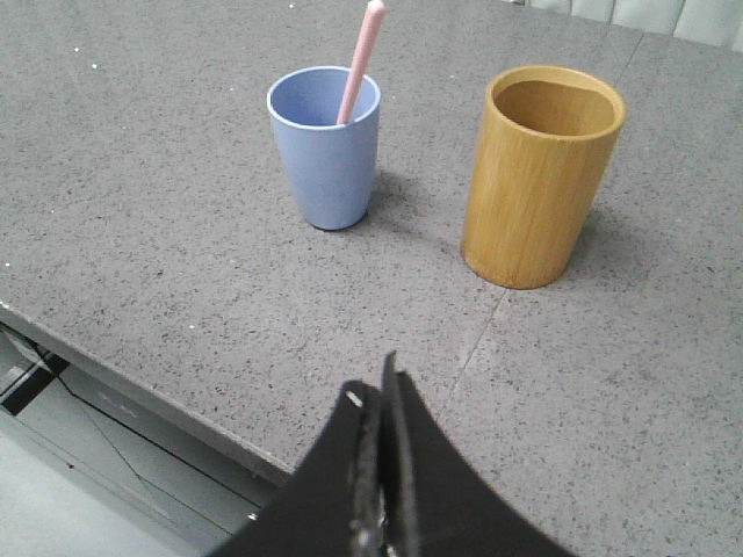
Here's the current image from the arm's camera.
In 'from the camera, the yellow-brown bamboo cylinder @ (x=553, y=118) is on the ___ of the blue cup', which option is correct, right or left? right
In pixel coordinates, is x of the yellow-brown bamboo cylinder @ (x=553, y=118) minus x of the blue cup positive or negative? positive
